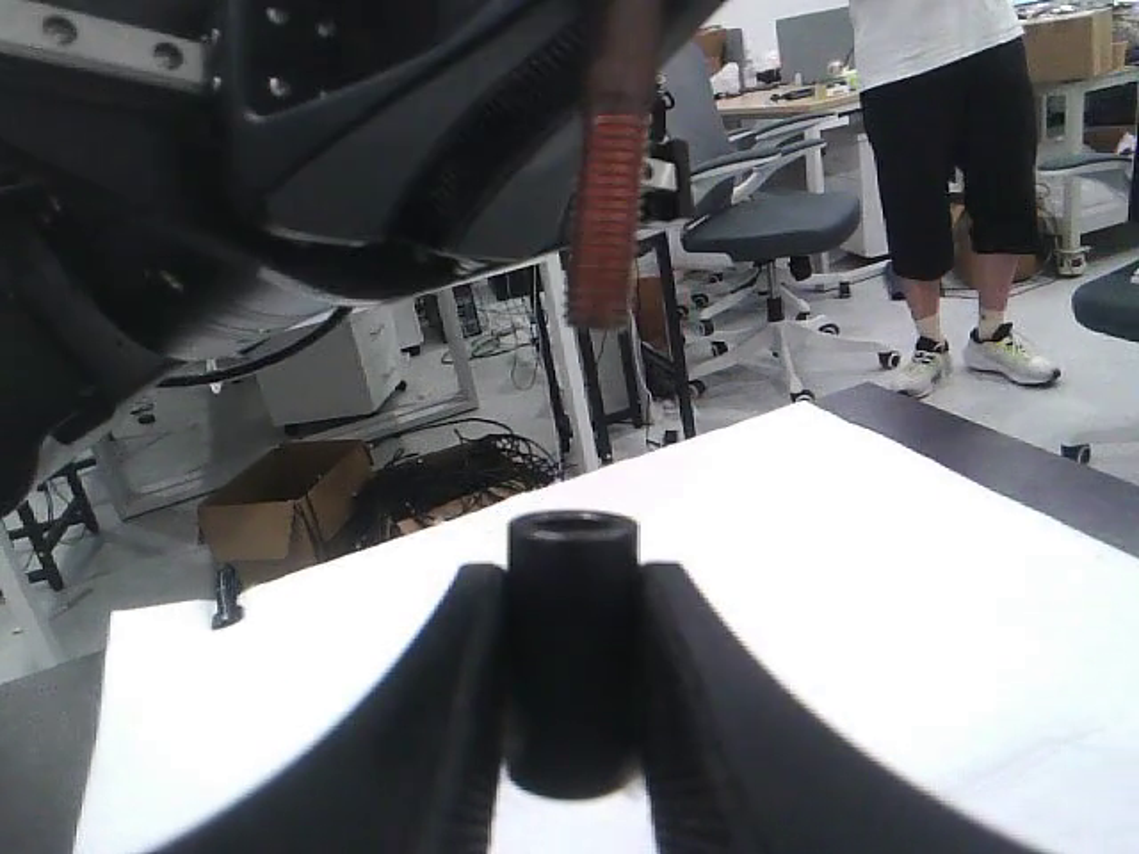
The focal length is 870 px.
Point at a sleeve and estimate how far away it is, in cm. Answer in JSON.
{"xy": [573, 660], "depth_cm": 10.5}
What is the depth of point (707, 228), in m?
2.542
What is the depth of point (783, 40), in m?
3.556
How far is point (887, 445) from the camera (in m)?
0.699
